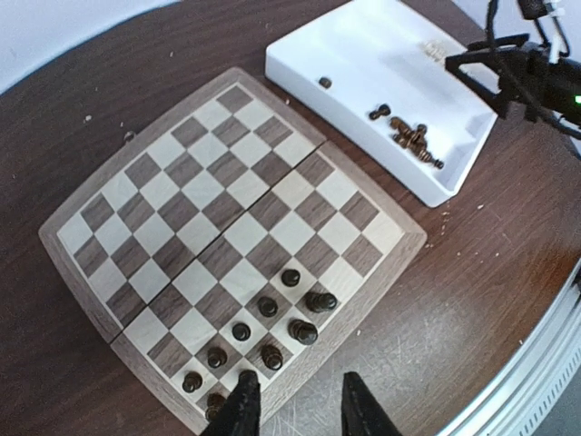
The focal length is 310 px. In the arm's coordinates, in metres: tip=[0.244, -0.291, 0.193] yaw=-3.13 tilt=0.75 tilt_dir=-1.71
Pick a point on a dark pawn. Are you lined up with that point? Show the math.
Dark pawn: at (301, 331)
Spot straight below the gripper: (276, 348)
Gap right in the image ≈ 0.014 m
Gap up in the image ≈ 0.016 m
Image right, in the arm's axes = (cos(yaw), sin(yaw)) = (cos(-3.13), sin(-3.13)) = (-1.000, -0.012)
Image up, in the arm's axes = (-sin(yaw), cos(yaw)) = (0.012, -1.000)
Move = gap right × image right + gap up × image up = 0.014 × (-1.000, -0.012) + 0.016 × (0.012, -1.000) = (-0.014, -0.016) m
New position = tip + move = (0.244, -0.291) + (-0.014, -0.016) = (0.230, -0.307) m
Length of the move = √((-0.014)² + (-0.016)²) = 0.021 m
Lined up (within 0.02 m)? 0.021 ≥ 0.02, so no
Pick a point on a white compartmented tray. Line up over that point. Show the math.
White compartmented tray: at (379, 52)
Spot straight below the gripper: (276, 348)
Gap right in the image ≈ 0.138 m
Gap up in the image ≈ 0.384 m
Image right, in the arm's axes = (cos(yaw), sin(yaw)) = (cos(-3.13), sin(-3.13)) = (-1.000, -0.012)
Image up, in the arm's axes = (-sin(yaw), cos(yaw)) = (0.012, -1.000)
Move = gap right × image right + gap up × image up = 0.138 × (-1.000, -0.012) + 0.384 × (0.012, -1.000) = (-0.133, -0.386) m
New position = tip + move = (0.244, -0.291) + (-0.133, -0.386) = (0.111, -0.677) m
Length of the move = √((-0.133)² + (-0.386)²) = 0.408 m
Lined up already (within 0.02 m)? 0.408 ≥ 0.02, so no
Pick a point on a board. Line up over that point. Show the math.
Board: at (231, 194)
Spot straight below the gripper: (276, 348)
Gap right in the image ≈ -0.044 m
Gap up in the image ≈ 0.135 m
Image right, in the arm's axes = (cos(yaw), sin(yaw)) = (cos(-3.13), sin(-3.13)) = (-1.000, -0.012)
Image up, in the arm's axes = (-sin(yaw), cos(yaw)) = (0.012, -1.000)
Move = gap right × image right + gap up × image up = -0.044 × (-1.000, -0.012) + 0.135 × (0.012, -1.000) = (0.046, -0.134) m
New position = tip + move = (0.244, -0.291) + (0.046, -0.134) = (0.290, -0.425) m
Length of the move = √(0.046² + (-0.134)²) = 0.142 m
Lined up already (within 0.02 m)? 0.142 ≥ 0.02, so no
